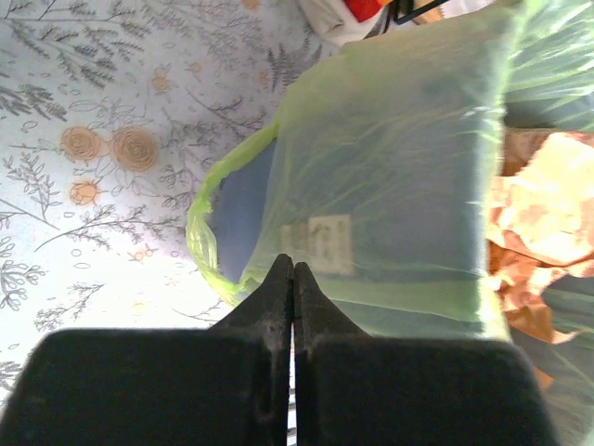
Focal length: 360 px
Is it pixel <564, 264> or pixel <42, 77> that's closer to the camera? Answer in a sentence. Looking at pixel <564, 264> and pixel <42, 77>, what sits nearer the lens is pixel <564, 264>.
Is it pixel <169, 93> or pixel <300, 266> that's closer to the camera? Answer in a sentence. Looking at pixel <169, 93> and pixel <300, 266>, what sits nearer the lens is pixel <300, 266>.
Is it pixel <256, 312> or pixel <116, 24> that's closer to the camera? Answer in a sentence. Looking at pixel <256, 312> and pixel <116, 24>, what sits nearer the lens is pixel <256, 312>.
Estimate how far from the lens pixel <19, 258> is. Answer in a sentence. Looking through the camera, pixel <19, 258> is about 26.2 centimeters away.
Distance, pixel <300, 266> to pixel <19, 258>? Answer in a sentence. In the real scene, pixel <300, 266> and pixel <19, 258> are separated by 24.2 centimeters, point to point.
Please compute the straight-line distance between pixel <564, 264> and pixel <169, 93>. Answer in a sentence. Pixel <169, 93> lies at a distance from pixel <564, 264> of about 32.6 centimeters.
